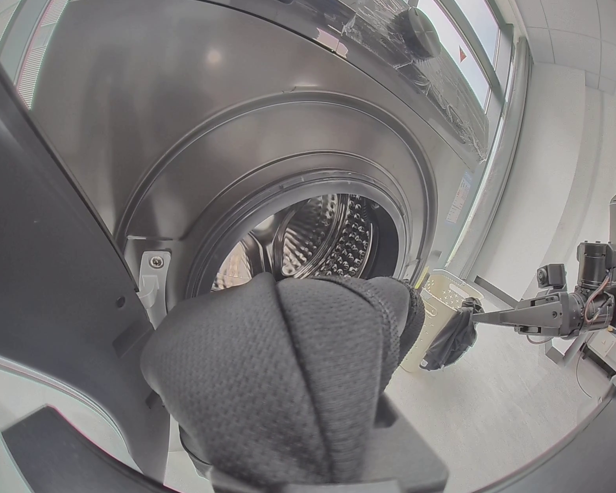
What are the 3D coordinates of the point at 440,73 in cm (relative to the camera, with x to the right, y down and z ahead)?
(15.4, -20.9, 16.7)

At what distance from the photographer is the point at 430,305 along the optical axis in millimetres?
616

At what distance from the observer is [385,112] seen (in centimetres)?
17.0

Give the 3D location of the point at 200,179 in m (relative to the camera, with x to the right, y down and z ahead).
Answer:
(-0.079, -0.048, 0.137)

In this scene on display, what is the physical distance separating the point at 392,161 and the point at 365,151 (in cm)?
4.4

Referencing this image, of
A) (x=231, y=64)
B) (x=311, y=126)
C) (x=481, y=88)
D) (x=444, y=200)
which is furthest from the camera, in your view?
(x=481, y=88)

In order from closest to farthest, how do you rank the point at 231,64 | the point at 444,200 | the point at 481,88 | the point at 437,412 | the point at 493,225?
the point at 231,64 → the point at 444,200 → the point at 437,412 → the point at 481,88 → the point at 493,225

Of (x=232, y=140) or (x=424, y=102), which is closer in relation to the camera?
(x=232, y=140)

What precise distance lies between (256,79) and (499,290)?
2.649m

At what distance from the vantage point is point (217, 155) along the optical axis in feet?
0.439

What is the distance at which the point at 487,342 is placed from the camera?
0.942m

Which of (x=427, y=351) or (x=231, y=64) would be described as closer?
(x=231, y=64)

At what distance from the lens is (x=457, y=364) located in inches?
30.01

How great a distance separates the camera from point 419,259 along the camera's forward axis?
0.350 metres

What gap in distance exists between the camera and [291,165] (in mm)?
165

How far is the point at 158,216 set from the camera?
0.133m

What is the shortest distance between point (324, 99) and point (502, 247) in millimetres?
2492

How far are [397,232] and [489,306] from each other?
200.4 cm

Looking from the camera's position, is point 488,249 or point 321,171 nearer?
point 321,171

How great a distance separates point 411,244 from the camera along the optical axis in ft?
1.038

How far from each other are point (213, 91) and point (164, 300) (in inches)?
6.80

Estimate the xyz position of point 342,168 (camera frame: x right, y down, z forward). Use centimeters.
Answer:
(3.3, -7.6, 18.9)

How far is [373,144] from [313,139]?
7.0cm
